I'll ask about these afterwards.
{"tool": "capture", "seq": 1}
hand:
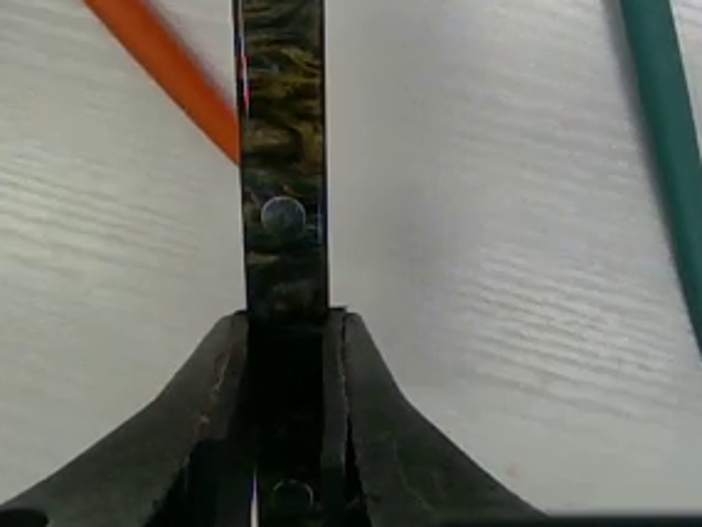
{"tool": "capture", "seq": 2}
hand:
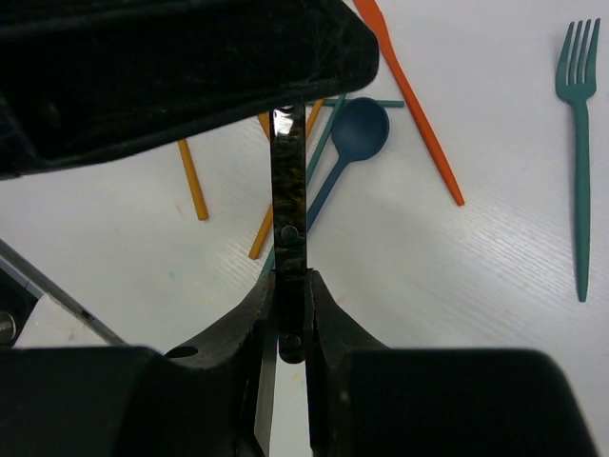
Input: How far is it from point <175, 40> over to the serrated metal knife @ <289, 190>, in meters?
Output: 0.064 m.
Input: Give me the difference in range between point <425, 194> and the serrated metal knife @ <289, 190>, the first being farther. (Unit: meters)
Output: 0.137 m.
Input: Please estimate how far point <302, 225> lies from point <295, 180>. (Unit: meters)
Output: 0.016 m.
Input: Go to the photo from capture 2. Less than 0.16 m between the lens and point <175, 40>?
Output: Yes.
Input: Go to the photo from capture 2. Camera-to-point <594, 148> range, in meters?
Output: 0.243 m.
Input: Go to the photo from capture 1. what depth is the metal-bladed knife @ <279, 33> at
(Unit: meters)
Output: 0.125 m.
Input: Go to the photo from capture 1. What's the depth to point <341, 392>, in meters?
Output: 0.109 m.
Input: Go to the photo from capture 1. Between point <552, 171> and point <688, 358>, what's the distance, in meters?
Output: 0.049 m.
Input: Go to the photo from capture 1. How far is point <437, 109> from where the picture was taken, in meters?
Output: 0.182 m.
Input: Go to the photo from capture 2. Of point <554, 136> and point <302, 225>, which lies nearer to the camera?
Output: Point <302, 225>.
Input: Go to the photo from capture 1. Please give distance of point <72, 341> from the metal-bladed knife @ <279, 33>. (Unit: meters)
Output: 0.095 m.
